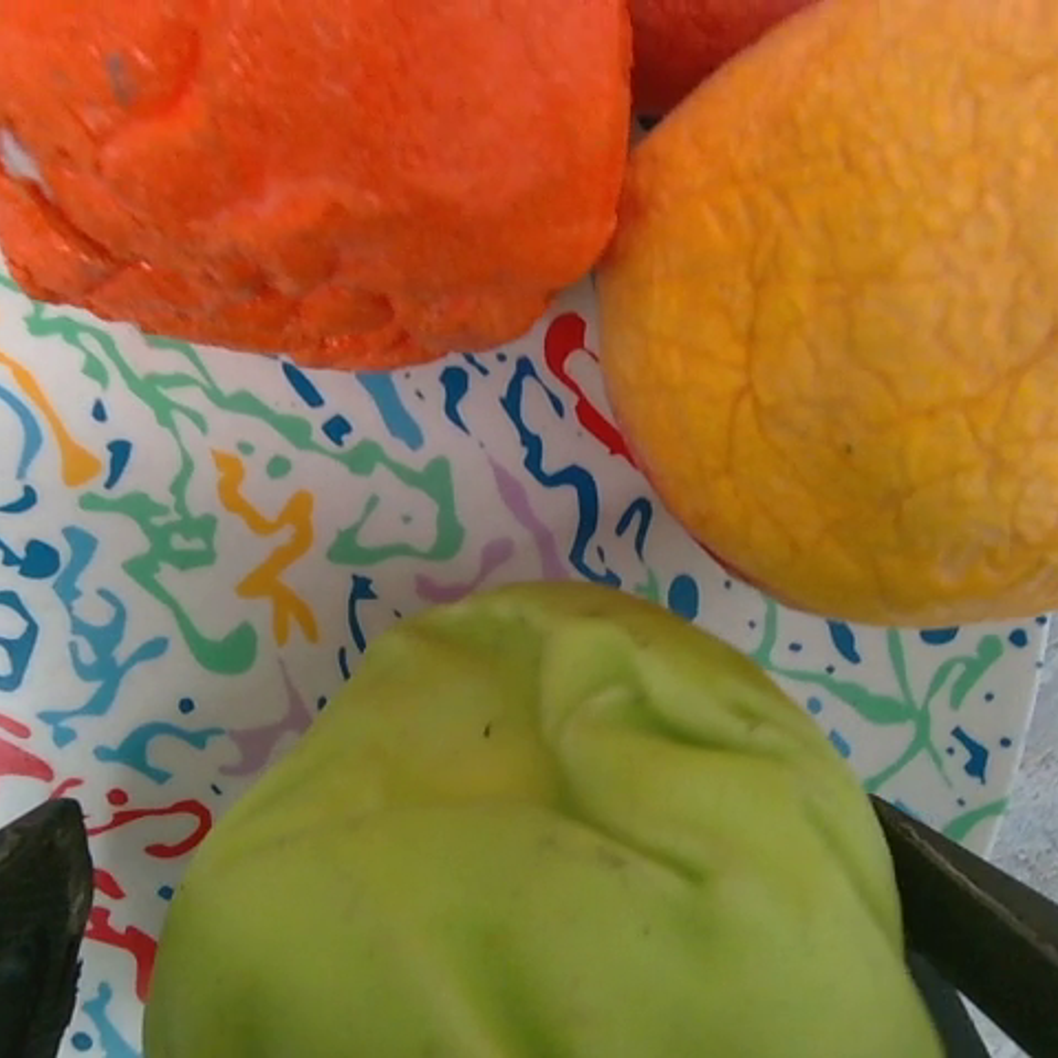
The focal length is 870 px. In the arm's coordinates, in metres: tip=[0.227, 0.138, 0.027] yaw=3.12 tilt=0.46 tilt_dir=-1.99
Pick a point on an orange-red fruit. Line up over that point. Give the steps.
Orange-red fruit: pixel (283, 155)
Spot straight below the gripper: (463, 845)
Offset right in the image ≈ -0.018 m
Offset up in the image ≈ 0.058 m
Image right, in the arm's axes = (cos(yaw), sin(yaw)) = (cos(3.12), sin(3.12)) = (-1.000, 0.022)
Image up, in the arm's axes = (-sin(yaw), cos(yaw)) = (-0.022, -1.000)
Move = offset right × image right + offset up × image up = -0.018 × (-1.000, 0.022) + 0.058 × (-0.022, -1.000) = (0.017, -0.058) m
Goal = tip + move = (0.227, 0.138) + (0.017, -0.058) = (0.244, 0.080) m
Distance to move = √(0.017² + (-0.058)²) = 0.060 m
Lined up before moving (within 0.02 m)? 0.060 ≥ 0.02, so no
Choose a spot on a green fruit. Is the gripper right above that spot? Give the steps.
Green fruit: pixel (547, 860)
Spot straight below the gripper: (463, 845)
Offset right in the image ≈ 0.000 m
Offset up in the image ≈ 0.011 m
Image right, in the arm's axes = (cos(yaw), sin(yaw)) = (cos(3.12), sin(3.12)) = (-1.000, 0.022)
Image up, in the arm's axes = (-sin(yaw), cos(yaw)) = (-0.022, -1.000)
Move = offset right × image right + offset up × image up = 0.000 × (-1.000, 0.022) + 0.011 × (-0.022, -1.000) = (0.000, -0.011) m
Goal = tip + move = (0.227, 0.138) + (0.000, -0.011) = (0.227, 0.127) m
Distance to move = √(0.000² + (-0.011)²) = 0.011 m
Lined up (within 0.02 m)? 0.011 < 0.02, so yes
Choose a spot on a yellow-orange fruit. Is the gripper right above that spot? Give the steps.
Yellow-orange fruit: pixel (878, 309)
Spot straight below the gripper: (463, 845)
Offset right in the image ≈ 0.022 m
Offset up in the image ≈ 0.050 m
Image right, in the arm's axes = (cos(yaw), sin(yaw)) = (cos(3.12), sin(3.12)) = (-1.000, 0.022)
Image up, in the arm's axes = (-sin(yaw), cos(yaw)) = (-0.022, -1.000)
Move = offset right × image right + offset up × image up = 0.022 × (-1.000, 0.022) + 0.050 × (-0.022, -1.000) = (-0.023, -0.050) m
Goal = tip + move = (0.227, 0.138) + (-0.023, -0.050) = (0.204, 0.088) m
Distance to move = √((-0.023)² + (-0.050)²) = 0.055 m
Lined up (within 0.02 m)? 0.055 ≥ 0.02, so no
